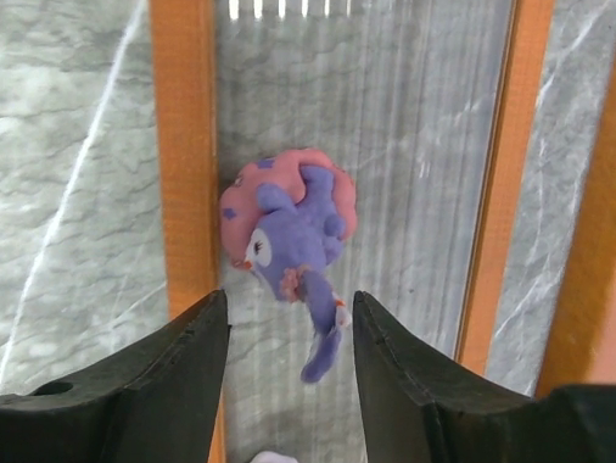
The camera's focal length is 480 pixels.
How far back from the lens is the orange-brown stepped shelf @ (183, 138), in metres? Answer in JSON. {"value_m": 0.173}
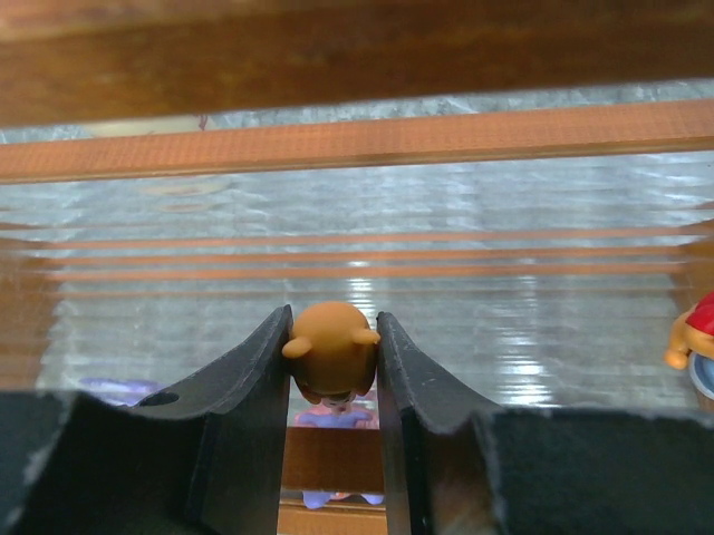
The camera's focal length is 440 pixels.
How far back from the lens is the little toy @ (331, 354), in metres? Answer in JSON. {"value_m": 0.119}
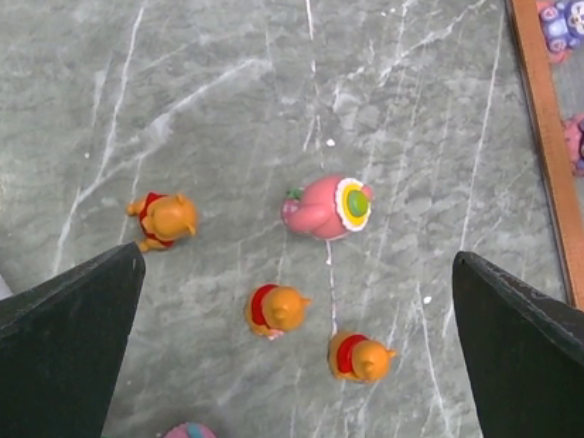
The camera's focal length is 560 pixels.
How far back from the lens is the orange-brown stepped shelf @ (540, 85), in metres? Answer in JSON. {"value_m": 0.475}
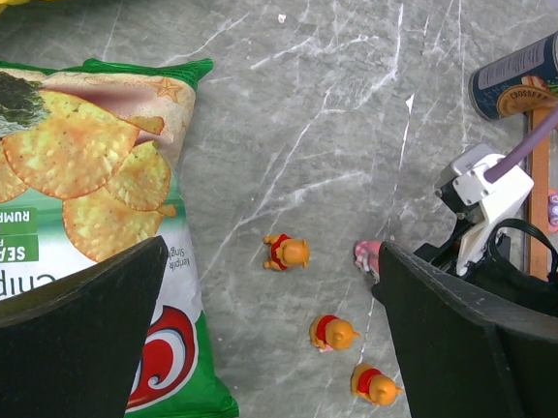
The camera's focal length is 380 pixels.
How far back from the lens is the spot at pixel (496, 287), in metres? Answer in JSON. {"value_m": 0.255}
